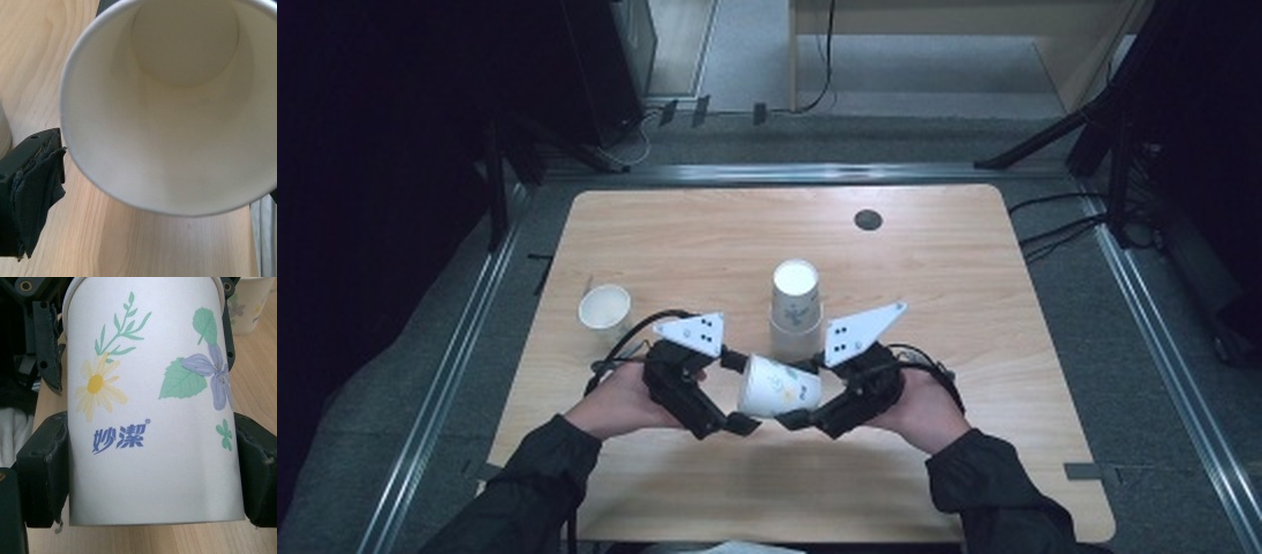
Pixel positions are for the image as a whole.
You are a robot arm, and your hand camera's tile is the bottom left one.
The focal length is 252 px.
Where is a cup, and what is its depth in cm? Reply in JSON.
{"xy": [153, 409], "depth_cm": 7.3}
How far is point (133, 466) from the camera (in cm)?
7.1
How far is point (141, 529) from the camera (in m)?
0.207
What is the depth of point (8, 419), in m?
0.309
